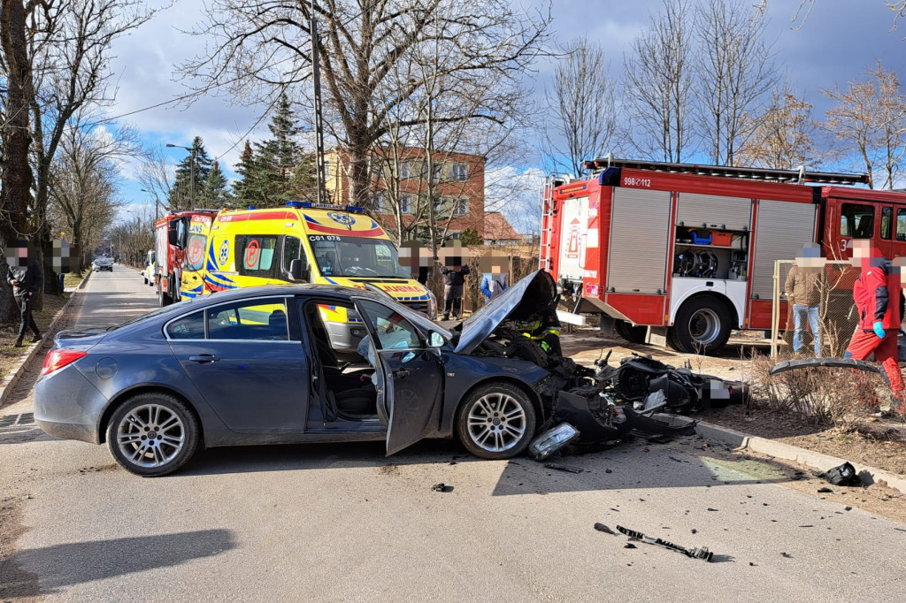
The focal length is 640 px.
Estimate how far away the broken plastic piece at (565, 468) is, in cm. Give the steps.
Edges: (544, 464), (582, 472)
Actual size ≈ 32.4 cm
Size in the image = √((582 - 544)² + (472 - 464)²) = 39 px
Depth = focal length · actual size / size in the image = 640 · 32.4 / 39 = 531.7 cm
